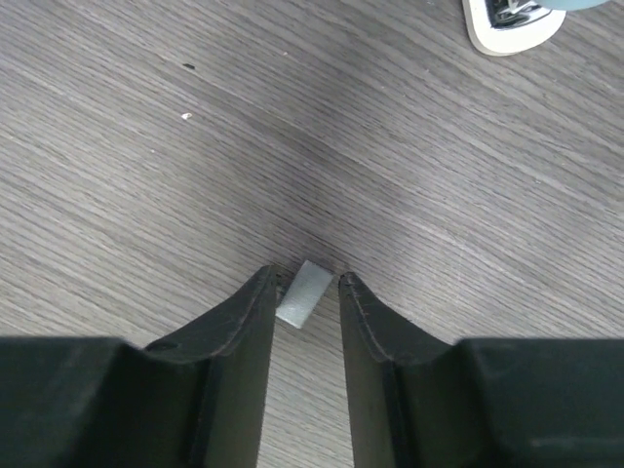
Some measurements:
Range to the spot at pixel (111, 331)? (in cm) 15.9 centimeters
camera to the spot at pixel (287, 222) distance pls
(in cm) 14.6 centimeters
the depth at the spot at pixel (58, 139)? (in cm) 14.2 centimeters
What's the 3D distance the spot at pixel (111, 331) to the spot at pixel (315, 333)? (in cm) 8.5 centimeters
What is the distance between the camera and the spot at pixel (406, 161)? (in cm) 13.9 centimeters
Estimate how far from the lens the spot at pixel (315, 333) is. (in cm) 15.5 centimeters
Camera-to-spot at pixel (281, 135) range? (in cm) 13.9 centimeters
